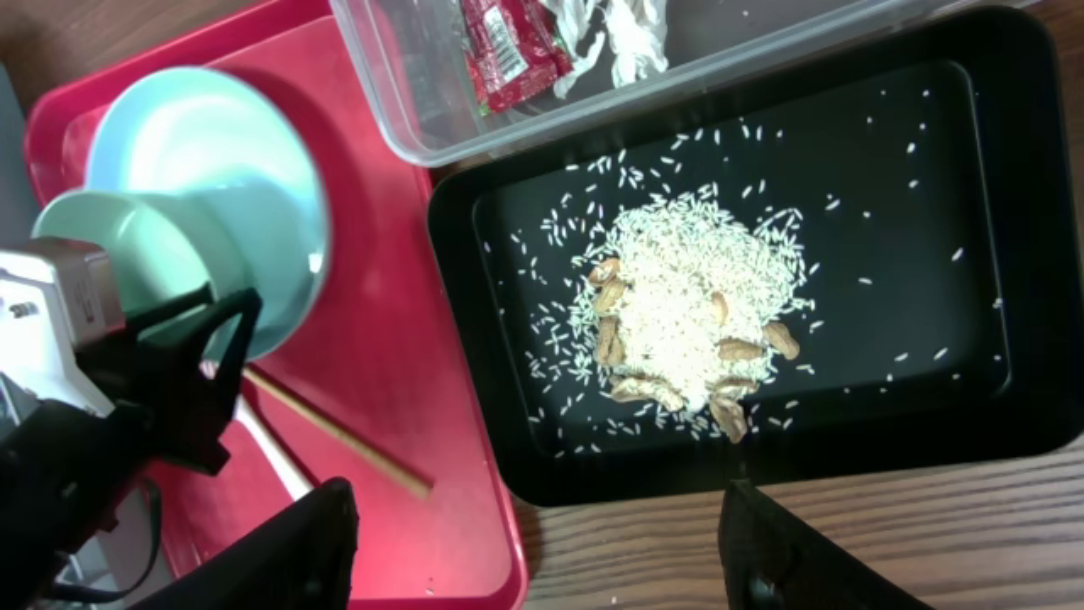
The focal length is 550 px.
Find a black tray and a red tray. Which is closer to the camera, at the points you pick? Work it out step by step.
Black tray: at (951, 83), depth ≈ 24.6 cm
Red tray: at (370, 361), depth ≈ 35.6 cm
Depths: 24.6 < 35.6
Answer: black tray
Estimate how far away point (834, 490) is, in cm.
29.7
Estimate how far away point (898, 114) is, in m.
0.253
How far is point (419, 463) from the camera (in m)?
0.362
